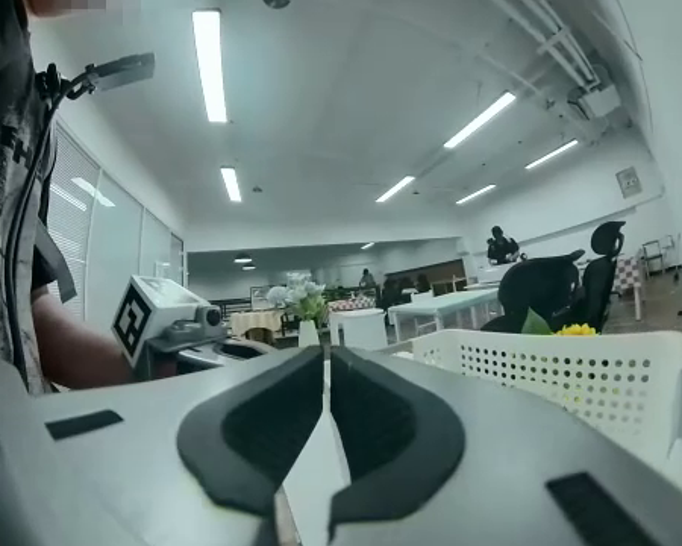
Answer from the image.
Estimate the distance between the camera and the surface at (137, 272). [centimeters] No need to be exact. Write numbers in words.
Two hundred thirty-six centimetres
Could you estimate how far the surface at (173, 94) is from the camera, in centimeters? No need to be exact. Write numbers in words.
One hundred ninety-four centimetres
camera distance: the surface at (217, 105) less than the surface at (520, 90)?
Yes
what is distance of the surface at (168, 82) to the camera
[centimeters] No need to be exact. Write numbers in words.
One hundred seventy-four centimetres
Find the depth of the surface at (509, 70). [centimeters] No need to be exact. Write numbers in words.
One hundred sixty-two centimetres
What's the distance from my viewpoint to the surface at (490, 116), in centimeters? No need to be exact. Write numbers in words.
Two hundred twenty centimetres
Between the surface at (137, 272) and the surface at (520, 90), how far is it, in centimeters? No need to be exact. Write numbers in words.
Six hundred twenty-six centimetres
